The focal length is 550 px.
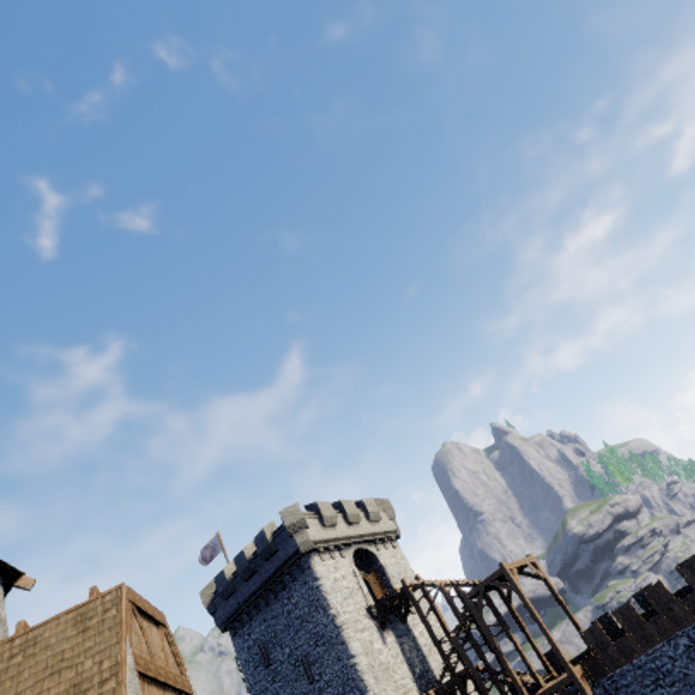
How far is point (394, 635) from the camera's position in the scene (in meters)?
34.9

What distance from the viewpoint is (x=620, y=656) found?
1015 inches

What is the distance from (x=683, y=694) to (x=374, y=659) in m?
16.3

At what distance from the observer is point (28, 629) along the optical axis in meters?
11.8

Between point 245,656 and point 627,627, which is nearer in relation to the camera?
point 627,627

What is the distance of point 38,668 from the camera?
10.7 meters

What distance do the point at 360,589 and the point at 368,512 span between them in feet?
20.9

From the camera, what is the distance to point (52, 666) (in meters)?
10.7

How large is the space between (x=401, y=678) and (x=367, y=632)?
3275 millimetres

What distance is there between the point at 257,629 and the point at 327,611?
670 centimetres

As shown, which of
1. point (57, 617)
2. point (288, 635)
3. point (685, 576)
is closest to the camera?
point (57, 617)

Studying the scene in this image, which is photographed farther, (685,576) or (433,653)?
(433,653)

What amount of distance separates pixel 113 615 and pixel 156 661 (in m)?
1.93

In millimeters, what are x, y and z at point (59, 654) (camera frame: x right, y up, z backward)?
(-5580, -6028, -10896)

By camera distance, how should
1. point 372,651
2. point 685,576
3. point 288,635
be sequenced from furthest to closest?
point 288,635, point 372,651, point 685,576

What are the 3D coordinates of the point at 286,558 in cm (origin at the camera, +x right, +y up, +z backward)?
(-385, -1398, -3595)

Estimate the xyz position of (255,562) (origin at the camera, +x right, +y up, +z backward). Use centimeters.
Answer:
(-616, -1491, -3785)

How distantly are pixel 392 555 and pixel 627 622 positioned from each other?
60.1 feet

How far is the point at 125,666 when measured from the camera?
33.3 ft

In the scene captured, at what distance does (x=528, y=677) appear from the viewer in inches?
1281

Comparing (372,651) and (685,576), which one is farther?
(372,651)

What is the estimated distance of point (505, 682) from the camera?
99.0 feet

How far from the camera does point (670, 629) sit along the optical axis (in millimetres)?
24685
